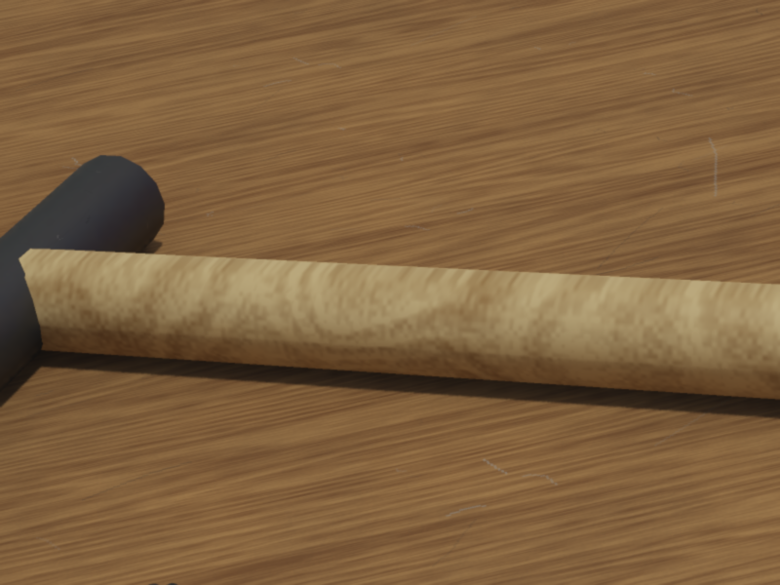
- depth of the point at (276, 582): 19.6 inches.
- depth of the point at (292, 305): 22.1 inches.
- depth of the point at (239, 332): 22.3 inches.
